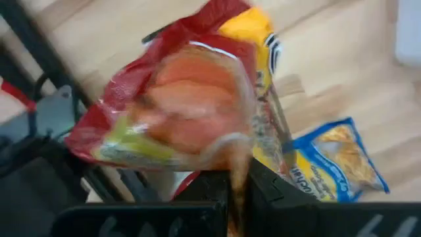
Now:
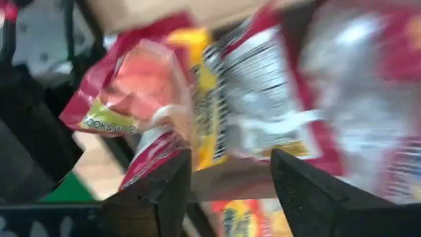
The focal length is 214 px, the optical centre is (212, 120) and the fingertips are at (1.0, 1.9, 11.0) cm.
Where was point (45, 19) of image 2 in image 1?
[54, 106]
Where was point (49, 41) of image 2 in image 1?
[55, 119]
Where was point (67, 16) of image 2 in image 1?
[73, 102]
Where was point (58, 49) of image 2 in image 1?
[64, 123]
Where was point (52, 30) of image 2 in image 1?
[59, 112]
